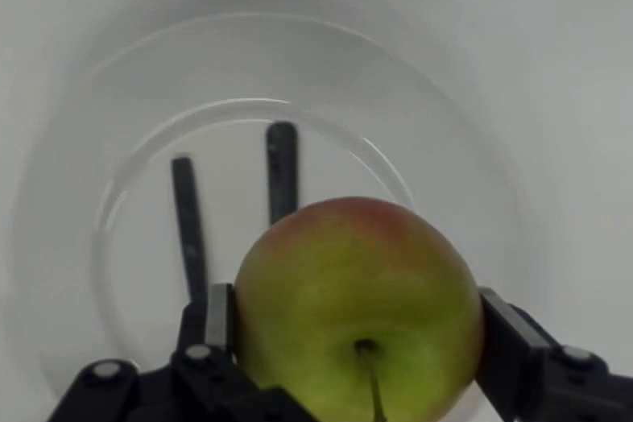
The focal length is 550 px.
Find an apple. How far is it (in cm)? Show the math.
Position in the image: (359, 306)
Opposite edges: (252, 246), (469, 383)
Span in pixels = √((469 − 252)² + (383 − 246)²) = 257 px
Actual span ≈ 6.7 cm
Distance = focal length × actual span ÷ span in pixels = 550 × 6.7 ÷ 257 = 14.3 cm
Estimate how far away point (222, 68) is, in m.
0.279
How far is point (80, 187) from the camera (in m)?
0.299
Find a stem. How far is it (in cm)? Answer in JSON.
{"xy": [366, 346], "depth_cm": 14.0}
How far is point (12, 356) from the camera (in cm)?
33.1
